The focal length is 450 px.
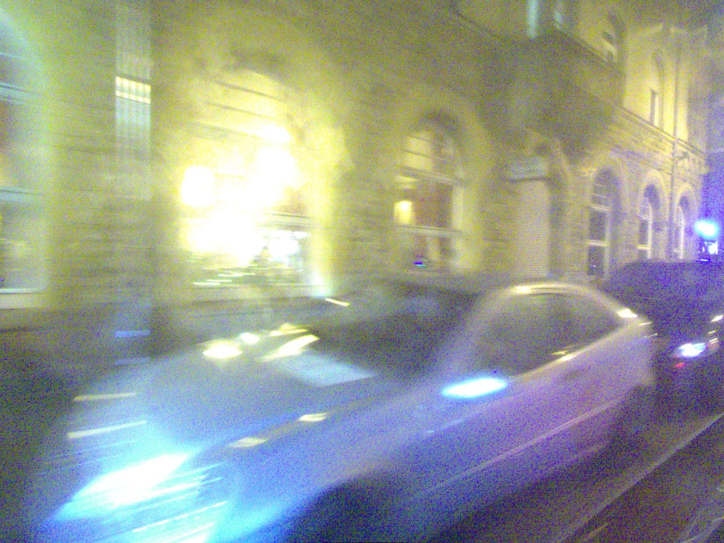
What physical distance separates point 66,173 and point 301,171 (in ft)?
9.95

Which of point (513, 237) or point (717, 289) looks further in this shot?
point (513, 237)

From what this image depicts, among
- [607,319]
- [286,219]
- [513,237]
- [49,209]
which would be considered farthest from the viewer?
[513,237]

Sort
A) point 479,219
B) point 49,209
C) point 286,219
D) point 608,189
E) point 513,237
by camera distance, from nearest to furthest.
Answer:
point 49,209
point 286,219
point 479,219
point 513,237
point 608,189

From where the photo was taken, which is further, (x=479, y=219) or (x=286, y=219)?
(x=479, y=219)

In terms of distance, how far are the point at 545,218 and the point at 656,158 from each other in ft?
20.4

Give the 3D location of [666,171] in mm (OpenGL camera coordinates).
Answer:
(9704, 3076, -14099)

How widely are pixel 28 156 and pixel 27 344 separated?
5.72ft

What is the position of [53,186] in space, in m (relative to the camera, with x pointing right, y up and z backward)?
(-2.91, 0.77, -4.29)

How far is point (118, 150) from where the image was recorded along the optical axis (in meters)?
4.56

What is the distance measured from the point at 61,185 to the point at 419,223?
5154 mm

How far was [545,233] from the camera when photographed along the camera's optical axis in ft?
33.9

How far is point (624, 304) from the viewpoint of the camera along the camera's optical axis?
353 centimetres

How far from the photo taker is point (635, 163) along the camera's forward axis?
12679 mm

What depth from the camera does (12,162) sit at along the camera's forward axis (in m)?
4.29

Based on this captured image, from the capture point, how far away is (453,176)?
26.9ft

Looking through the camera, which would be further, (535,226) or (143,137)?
(535,226)

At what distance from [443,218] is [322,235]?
311 centimetres

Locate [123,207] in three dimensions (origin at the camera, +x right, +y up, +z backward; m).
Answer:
(-2.42, 0.63, -4.62)

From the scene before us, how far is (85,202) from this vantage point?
444 cm

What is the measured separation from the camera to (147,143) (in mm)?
4769

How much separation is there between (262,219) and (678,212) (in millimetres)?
15277

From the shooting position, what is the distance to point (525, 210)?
9.69 metres
